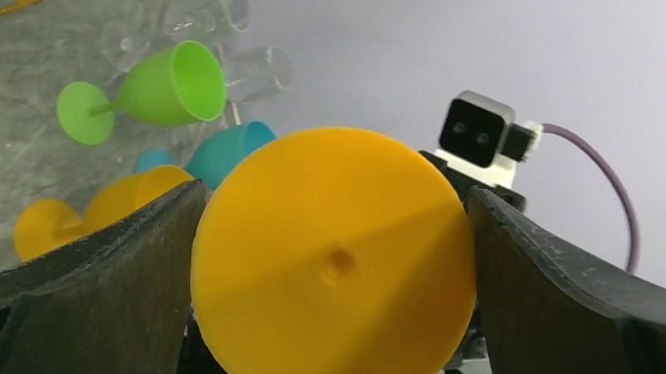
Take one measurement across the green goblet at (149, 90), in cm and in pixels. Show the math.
Physical span ≈ 18.7 cm
Edge pixels: (57, 110), (223, 75)
Apparent span = sqrt((223 - 57)^2 + (110 - 75)^2) = 170 px
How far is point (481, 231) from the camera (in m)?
0.133
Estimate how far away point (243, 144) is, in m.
0.598
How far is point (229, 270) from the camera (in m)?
0.130
